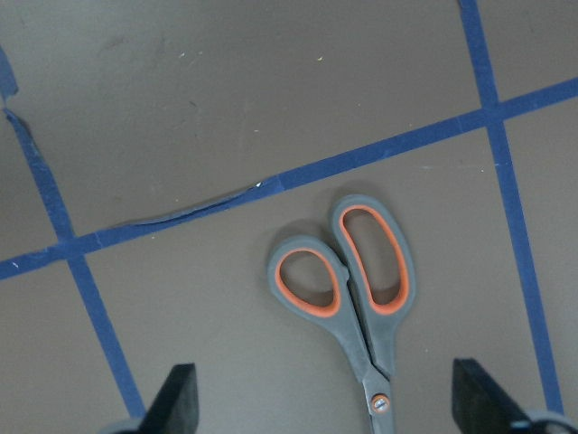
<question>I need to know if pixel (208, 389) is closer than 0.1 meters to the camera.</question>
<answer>Nope.</answer>
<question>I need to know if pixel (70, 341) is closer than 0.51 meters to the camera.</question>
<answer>Yep.</answer>
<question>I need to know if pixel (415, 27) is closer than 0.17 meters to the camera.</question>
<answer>Nope.</answer>
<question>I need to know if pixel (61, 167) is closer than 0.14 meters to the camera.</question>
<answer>Nope.</answer>
